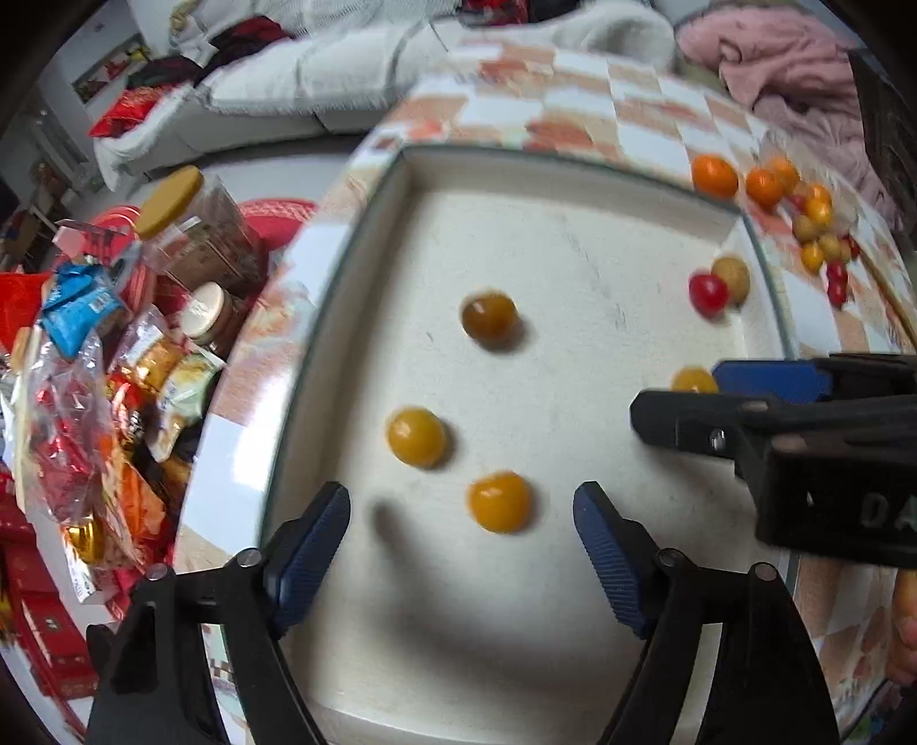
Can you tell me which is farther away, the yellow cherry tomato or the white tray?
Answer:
white tray
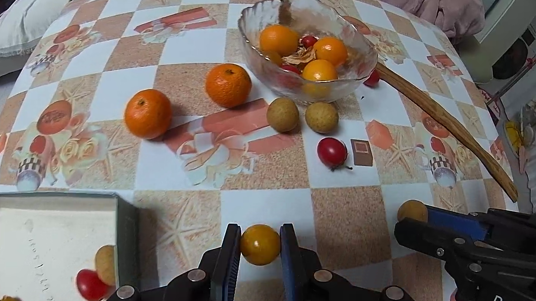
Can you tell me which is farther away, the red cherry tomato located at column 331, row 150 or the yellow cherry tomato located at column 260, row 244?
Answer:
red cherry tomato
